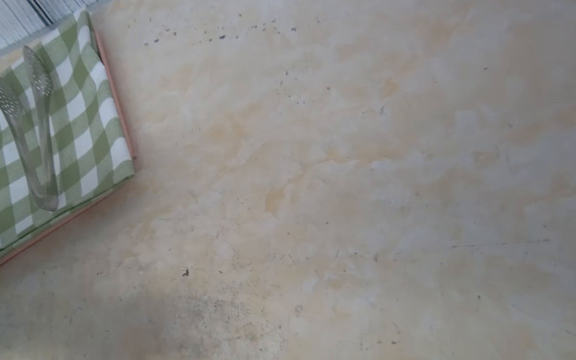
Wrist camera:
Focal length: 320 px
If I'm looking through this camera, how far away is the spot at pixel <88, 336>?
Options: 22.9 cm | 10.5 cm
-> 22.9 cm
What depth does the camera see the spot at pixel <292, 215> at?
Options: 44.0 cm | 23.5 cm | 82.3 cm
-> 23.5 cm
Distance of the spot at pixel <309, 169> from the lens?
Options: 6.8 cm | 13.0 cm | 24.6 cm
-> 24.6 cm
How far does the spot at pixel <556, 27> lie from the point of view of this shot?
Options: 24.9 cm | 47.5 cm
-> 24.9 cm
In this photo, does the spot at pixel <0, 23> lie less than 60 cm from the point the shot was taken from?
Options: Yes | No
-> Yes
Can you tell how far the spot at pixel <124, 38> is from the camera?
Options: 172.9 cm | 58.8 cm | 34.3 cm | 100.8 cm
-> 34.3 cm
